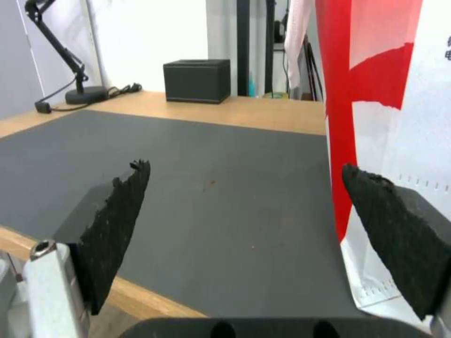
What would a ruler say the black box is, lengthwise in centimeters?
22.7 centimetres
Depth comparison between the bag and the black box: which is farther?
the black box
